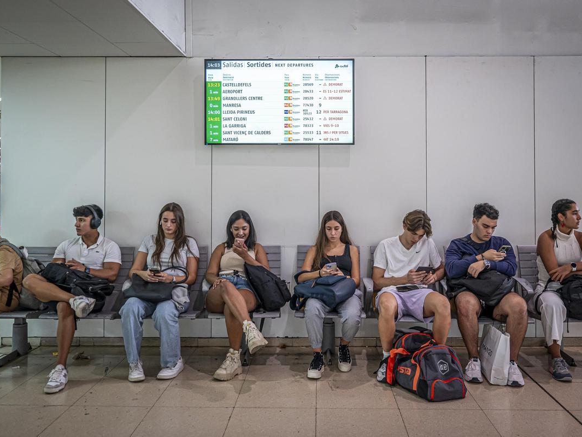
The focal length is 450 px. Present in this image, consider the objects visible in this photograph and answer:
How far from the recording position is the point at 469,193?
451 centimetres

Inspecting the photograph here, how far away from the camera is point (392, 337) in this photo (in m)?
3.64

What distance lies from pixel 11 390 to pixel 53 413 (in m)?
0.64

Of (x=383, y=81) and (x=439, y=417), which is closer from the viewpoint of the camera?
(x=439, y=417)

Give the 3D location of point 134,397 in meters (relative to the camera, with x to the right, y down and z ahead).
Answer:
(-1.15, 1.32, 3.27)

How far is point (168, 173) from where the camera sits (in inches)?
178

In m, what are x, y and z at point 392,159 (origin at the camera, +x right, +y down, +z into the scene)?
(1.02, -0.59, 4.51)

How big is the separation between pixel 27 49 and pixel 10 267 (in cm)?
210

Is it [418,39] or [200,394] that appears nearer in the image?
[200,394]

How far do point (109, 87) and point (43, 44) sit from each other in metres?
0.66

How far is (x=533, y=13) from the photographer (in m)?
4.46

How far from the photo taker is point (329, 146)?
450 centimetres

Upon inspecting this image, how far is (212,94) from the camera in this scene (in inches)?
174

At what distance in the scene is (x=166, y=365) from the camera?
365cm

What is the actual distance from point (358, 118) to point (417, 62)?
2.64 feet

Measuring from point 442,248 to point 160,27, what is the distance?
3333mm

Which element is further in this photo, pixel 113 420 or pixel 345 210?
pixel 345 210

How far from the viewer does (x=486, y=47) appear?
448 cm

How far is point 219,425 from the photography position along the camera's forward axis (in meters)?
2.84

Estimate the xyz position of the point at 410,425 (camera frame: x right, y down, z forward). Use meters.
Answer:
(0.75, 1.31, 2.84)

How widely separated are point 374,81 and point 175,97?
6.61 feet
